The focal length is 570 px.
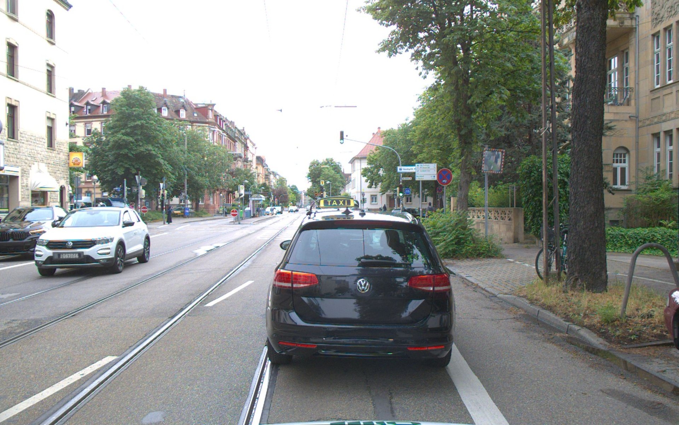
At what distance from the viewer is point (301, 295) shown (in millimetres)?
4758

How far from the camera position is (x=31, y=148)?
36.0 metres

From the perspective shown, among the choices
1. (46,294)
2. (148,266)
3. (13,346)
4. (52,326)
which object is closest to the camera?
(13,346)

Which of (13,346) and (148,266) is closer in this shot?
(13,346)

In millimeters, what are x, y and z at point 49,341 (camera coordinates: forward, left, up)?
(6478, 3354, -1431)

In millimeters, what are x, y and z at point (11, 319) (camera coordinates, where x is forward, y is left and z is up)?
(7845, 4583, -1446)

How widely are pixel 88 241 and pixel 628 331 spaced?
1137cm

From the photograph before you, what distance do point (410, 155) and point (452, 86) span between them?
39005 millimetres

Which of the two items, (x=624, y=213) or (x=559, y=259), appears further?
(x=624, y=213)

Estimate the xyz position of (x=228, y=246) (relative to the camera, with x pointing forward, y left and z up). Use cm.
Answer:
(2209, 451, -138)

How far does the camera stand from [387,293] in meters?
4.69

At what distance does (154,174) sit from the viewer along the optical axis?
61.8 m

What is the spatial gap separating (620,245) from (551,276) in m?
11.1

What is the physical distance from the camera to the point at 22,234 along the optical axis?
1777cm

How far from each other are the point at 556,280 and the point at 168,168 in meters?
55.0

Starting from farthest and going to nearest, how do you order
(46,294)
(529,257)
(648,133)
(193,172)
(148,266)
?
(193,172)
(648,133)
(529,257)
(148,266)
(46,294)

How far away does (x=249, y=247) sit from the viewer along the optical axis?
70.0ft

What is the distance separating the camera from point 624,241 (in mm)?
19368

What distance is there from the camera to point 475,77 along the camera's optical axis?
646 inches

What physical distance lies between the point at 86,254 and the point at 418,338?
35.0ft

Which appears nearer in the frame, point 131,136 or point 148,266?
point 148,266

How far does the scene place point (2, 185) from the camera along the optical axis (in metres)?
34.1

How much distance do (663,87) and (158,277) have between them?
2129cm
